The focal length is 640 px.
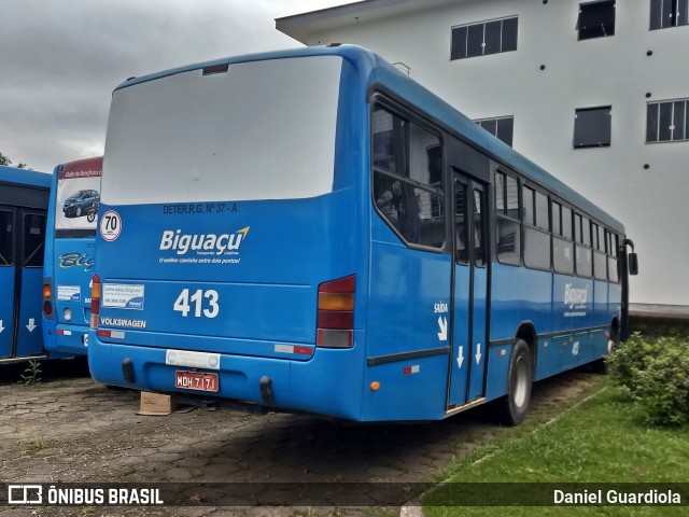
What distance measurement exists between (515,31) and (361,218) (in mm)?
19045

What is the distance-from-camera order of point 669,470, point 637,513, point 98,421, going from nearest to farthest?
point 637,513 → point 669,470 → point 98,421

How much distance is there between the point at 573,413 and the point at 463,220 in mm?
2988

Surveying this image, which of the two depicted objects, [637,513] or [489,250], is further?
[489,250]

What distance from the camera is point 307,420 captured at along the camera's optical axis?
712cm

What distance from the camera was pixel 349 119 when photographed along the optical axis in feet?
14.8

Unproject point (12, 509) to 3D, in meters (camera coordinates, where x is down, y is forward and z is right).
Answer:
(1.69, 4.30, -2.23)

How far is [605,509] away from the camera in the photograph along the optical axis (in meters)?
4.23

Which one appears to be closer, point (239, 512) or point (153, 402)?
point (239, 512)

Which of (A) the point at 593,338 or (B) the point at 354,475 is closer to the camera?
(B) the point at 354,475

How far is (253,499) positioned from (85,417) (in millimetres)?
3347

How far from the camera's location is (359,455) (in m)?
5.90

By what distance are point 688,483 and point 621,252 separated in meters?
9.73

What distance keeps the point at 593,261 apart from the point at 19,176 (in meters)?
9.30

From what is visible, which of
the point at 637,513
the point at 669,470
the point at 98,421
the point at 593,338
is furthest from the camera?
the point at 593,338

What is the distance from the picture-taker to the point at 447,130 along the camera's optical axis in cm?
571

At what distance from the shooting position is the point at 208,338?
482 cm

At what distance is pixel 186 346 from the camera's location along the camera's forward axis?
4906 millimetres

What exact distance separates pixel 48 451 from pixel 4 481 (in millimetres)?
826

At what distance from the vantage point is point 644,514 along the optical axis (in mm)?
4102

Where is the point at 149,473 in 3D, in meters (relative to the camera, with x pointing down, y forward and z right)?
(1.72, 5.13, -1.56)

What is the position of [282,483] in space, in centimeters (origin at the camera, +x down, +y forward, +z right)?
(176, 503, -48)

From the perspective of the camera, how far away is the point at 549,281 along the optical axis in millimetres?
8539
